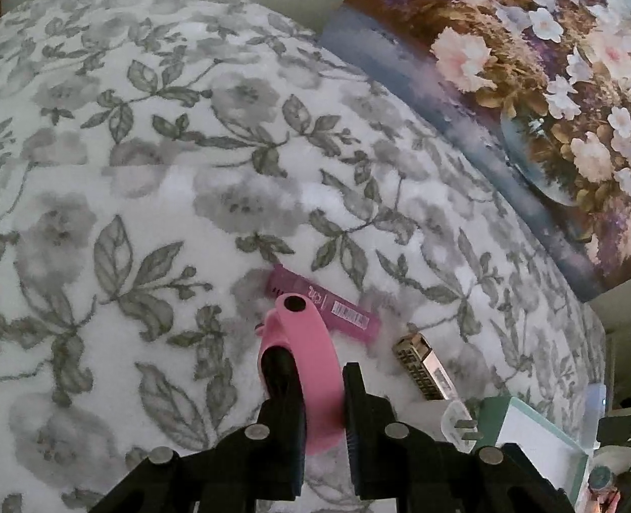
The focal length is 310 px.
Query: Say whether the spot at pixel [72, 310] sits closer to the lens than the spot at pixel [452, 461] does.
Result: No.
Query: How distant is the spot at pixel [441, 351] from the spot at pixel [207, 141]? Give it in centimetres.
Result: 24.2
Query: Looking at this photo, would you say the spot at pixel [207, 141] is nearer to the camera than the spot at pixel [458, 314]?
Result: Yes.
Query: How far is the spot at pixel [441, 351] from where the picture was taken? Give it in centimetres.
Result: 22.6
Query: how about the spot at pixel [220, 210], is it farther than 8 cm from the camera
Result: Yes.
